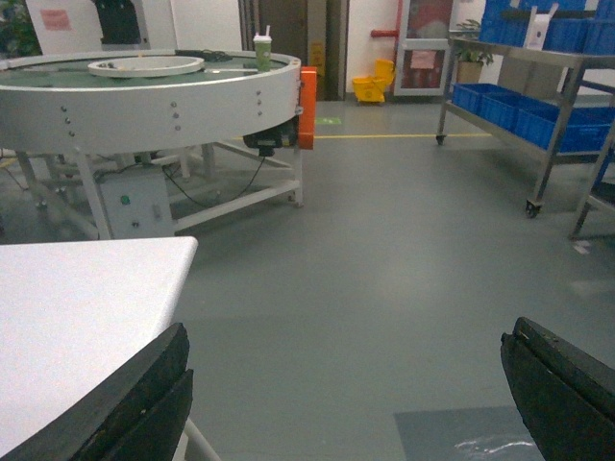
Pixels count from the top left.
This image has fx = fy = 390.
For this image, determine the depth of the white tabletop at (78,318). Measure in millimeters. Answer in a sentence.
Relative to the camera, the white tabletop at (78,318) sits at a depth of 479 mm.
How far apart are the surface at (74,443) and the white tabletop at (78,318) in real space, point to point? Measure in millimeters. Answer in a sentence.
The actual distance between the surface at (74,443) and the white tabletop at (78,318) is close to 494 mm.
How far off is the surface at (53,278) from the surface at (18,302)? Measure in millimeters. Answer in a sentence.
The direct distance between the surface at (18,302) and the surface at (53,278) works out to 54 mm.
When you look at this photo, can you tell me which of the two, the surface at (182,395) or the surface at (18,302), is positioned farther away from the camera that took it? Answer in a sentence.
Comparing how far the surface at (182,395) and the surface at (18,302) are from the camera, the farther is the surface at (18,302).
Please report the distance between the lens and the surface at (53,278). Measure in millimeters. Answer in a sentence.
Along the camera's viewing axis, the surface at (53,278) is 552 mm out.
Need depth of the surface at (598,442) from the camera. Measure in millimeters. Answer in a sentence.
The surface at (598,442) is at a depth of 74 mm.
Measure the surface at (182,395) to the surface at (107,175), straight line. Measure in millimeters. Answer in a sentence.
A straight line from the surface at (182,395) to the surface at (107,175) would be 1764 mm long.
